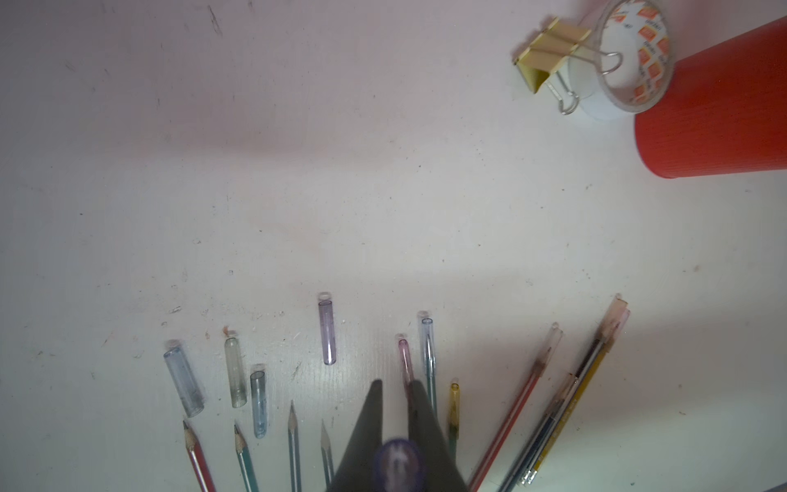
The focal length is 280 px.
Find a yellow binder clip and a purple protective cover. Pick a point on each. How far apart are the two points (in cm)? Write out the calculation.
Yellow binder clip: at (549, 55), depth ≈ 22.2 cm
Purple protective cover: at (398, 464), depth ≈ 6.6 cm
Difference across the image ≈ 22.7 cm
Depth difference = 22.2 - 6.6 = 15.6 cm
Total distance = sqrt(difference across the image^2 + depth difference^2) = sqrt(22.7^2 + 15.6^2) = 27.5 cm
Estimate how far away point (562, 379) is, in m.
0.28
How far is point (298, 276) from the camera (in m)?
0.21
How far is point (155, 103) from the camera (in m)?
0.18
